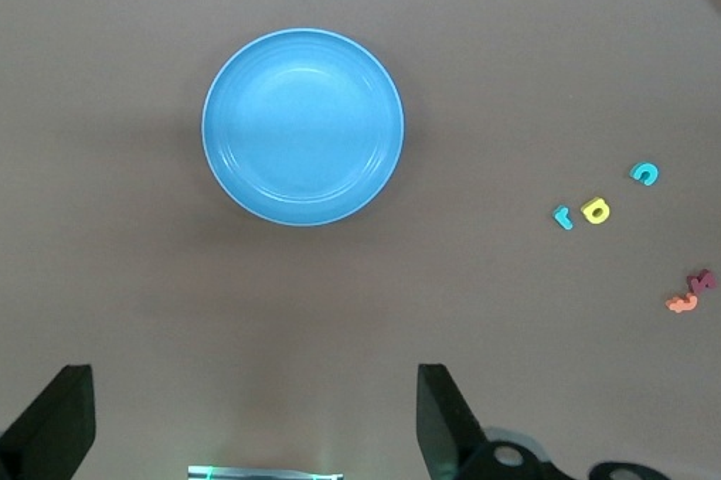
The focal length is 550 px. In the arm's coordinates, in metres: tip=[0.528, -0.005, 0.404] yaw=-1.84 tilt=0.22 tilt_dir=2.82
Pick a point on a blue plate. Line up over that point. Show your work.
Blue plate: at (302, 113)
Going straight down, the gripper lands at: (285, 107)
Gap right in the picture ~ 0.016 m
Gap up in the picture ~ -0.007 m
Picture right, in the arm's axes = (cos(yaw), sin(yaw)) = (cos(-1.84), sin(-1.84)) = (-0.266, -0.964)
Picture up, in the arm's axes = (-sin(yaw), cos(yaw)) = (0.964, -0.266)
Move = gap right * picture right + gap up * picture up = 0.016 * (-0.266, -0.964) + (-0.007) * (0.964, -0.266) = (-0.011, -0.014) m
New position = tip + move = (0.528, -0.005) + (-0.011, -0.014) = (0.517, -0.019) m
Distance to move = sqrt((-0.011)**2 + (-0.014)**2) = 0.018 m
Already lined up (within 0.02 m)? 0.018 < 0.02, so yes
